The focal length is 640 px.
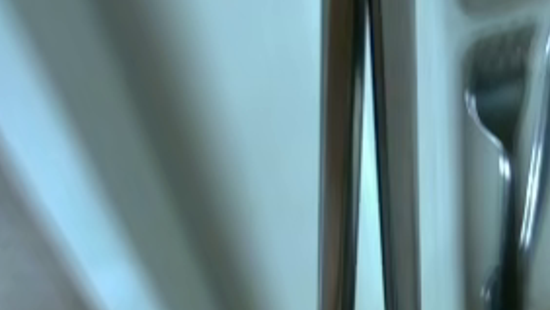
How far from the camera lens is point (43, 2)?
6.97 inches

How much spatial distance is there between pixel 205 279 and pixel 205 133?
6.5 cm

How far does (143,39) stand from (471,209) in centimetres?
14.9

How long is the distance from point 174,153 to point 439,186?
0.090 metres

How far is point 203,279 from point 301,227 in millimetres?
43

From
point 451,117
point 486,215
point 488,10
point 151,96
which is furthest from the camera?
point 486,215

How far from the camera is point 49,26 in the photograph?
0.588 ft

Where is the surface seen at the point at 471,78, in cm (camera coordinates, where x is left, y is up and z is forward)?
(-7.2, 2.8, 22.5)

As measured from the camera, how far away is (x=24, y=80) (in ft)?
0.574

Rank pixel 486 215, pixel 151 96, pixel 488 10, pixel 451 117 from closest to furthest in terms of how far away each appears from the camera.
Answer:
pixel 488 10
pixel 451 117
pixel 151 96
pixel 486 215

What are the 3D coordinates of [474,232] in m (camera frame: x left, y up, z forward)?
(-0.089, -0.035, 0.271)

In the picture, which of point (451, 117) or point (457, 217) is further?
point (457, 217)

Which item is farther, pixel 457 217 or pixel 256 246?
pixel 256 246

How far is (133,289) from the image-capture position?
215 millimetres

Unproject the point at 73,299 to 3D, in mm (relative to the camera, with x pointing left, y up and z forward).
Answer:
(73, -54, 247)

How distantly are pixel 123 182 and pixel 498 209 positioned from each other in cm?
15.7

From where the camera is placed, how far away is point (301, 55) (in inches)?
8.54

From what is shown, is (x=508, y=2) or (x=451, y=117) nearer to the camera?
(x=508, y=2)

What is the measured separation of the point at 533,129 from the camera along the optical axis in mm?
253

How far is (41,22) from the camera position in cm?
17.7

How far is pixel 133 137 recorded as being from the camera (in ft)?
0.692

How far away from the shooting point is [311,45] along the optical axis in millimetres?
216
